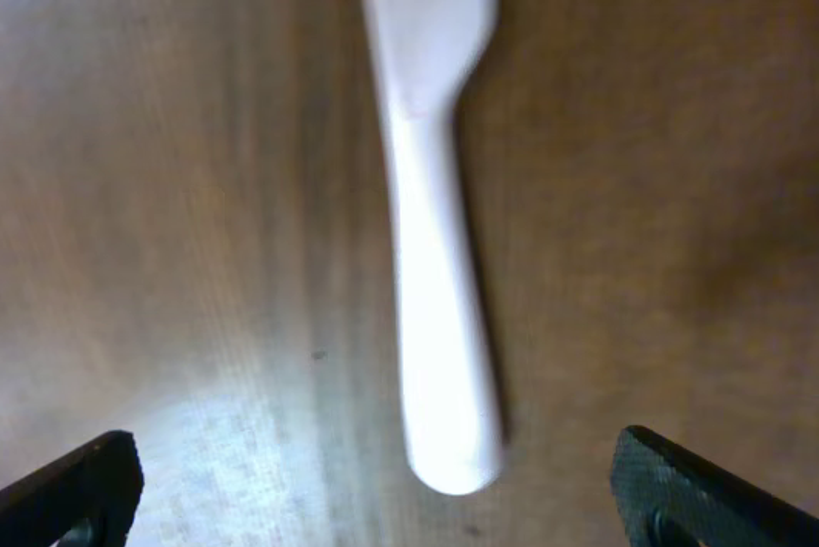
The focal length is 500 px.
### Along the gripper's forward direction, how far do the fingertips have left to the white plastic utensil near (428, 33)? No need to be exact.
4cm

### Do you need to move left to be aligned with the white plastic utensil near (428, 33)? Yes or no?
No

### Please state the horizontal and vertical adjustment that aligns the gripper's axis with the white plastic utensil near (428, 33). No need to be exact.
1cm right, then 7cm up

